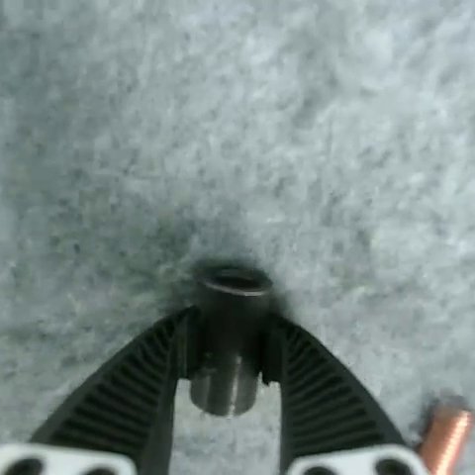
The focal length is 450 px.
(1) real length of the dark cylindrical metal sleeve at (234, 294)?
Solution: 3.6 cm
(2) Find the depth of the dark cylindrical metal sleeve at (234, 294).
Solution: 10.1 cm
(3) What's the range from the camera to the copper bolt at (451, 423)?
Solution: 10.7 cm
